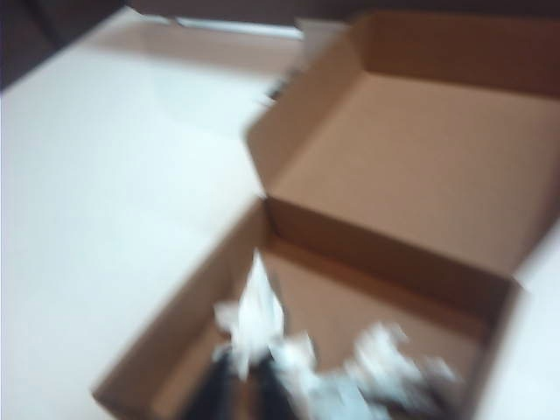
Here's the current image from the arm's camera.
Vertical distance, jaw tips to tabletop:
20.0 cm
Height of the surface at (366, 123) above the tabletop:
6.0 cm
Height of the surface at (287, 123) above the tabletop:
9.3 cm
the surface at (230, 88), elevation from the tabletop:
0.0 cm
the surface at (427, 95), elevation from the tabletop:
6.0 cm
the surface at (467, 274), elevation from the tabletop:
5.1 cm
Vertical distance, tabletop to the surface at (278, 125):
9.8 cm
